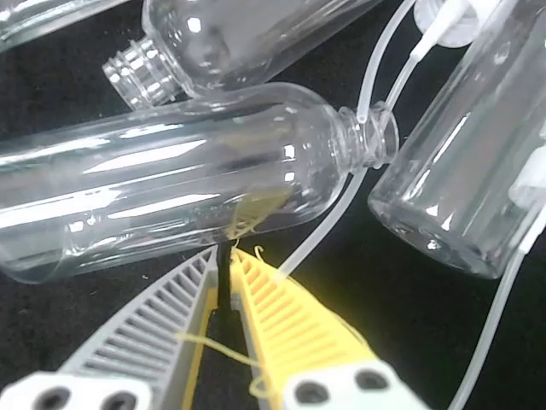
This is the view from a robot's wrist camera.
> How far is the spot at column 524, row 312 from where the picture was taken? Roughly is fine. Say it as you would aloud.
fourteen centimetres
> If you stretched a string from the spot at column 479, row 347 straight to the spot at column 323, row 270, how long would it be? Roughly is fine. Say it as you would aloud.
six centimetres
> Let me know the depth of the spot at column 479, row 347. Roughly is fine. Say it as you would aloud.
fourteen centimetres
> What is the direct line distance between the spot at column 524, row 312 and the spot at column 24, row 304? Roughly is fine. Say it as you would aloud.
seventeen centimetres
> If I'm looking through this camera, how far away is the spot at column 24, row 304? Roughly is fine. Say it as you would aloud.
thirteen centimetres
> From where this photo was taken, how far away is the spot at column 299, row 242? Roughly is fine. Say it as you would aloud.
fourteen centimetres
